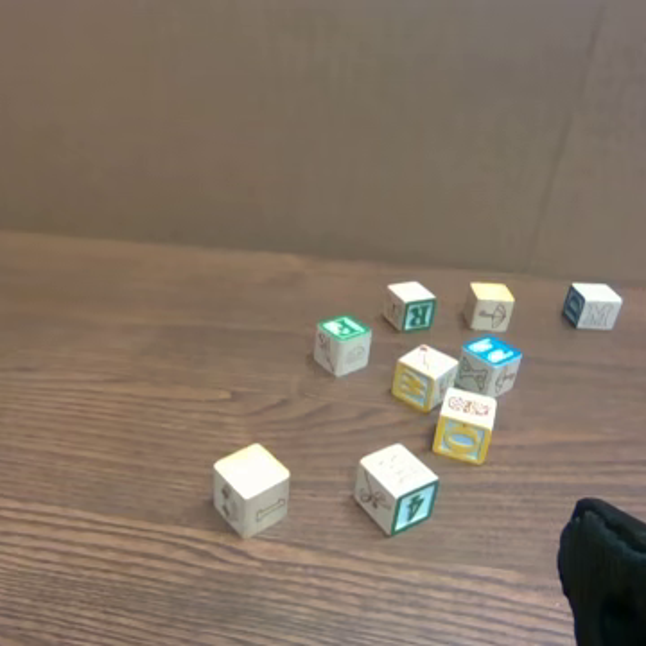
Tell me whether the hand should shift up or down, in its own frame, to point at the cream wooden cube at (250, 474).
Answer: down
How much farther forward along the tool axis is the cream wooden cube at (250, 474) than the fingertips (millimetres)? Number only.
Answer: 162
